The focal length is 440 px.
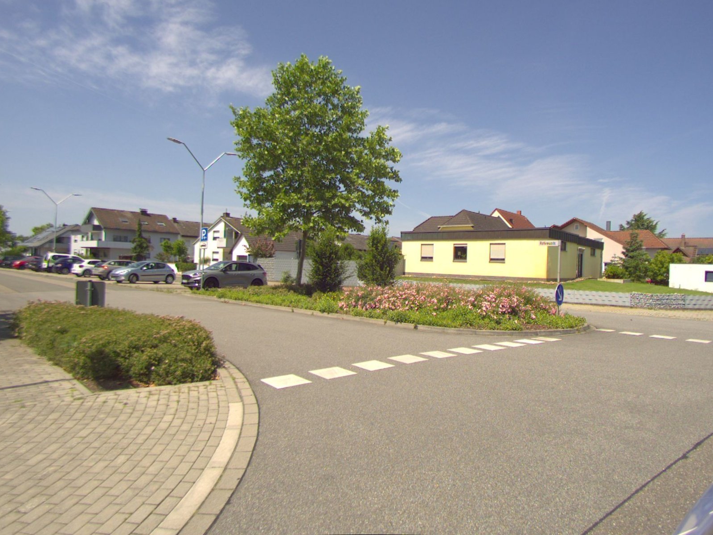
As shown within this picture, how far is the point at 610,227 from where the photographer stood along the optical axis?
6858 cm

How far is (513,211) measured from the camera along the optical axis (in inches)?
2482

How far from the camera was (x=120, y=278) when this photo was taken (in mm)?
28164

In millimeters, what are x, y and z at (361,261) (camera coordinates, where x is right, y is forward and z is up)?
(209, 16730, 222)

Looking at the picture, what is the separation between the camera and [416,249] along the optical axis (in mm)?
35742

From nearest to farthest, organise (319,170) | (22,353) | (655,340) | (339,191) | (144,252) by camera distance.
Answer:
(22,353), (655,340), (319,170), (339,191), (144,252)

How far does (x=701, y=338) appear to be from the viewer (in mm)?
10288

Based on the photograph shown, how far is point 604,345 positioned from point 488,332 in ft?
8.23

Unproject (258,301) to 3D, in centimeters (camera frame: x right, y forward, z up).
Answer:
(-358, 1633, -119)

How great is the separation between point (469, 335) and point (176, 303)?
1066 centimetres

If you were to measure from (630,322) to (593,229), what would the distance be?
54665mm

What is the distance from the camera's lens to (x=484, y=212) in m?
55.8

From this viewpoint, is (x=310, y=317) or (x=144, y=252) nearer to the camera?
(x=310, y=317)

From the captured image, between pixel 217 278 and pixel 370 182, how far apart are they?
29.7 feet

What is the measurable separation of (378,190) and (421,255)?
56.3ft

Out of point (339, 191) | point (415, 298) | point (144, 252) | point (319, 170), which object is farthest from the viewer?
point (144, 252)

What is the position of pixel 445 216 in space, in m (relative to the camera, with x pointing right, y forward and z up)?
(11.51, 56.56, 6.40)

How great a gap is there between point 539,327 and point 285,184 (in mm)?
13145

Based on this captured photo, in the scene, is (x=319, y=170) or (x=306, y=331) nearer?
(x=306, y=331)

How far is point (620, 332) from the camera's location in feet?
36.9

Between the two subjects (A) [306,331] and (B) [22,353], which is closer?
(B) [22,353]

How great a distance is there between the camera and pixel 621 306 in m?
20.4

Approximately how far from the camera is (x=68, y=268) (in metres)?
40.6
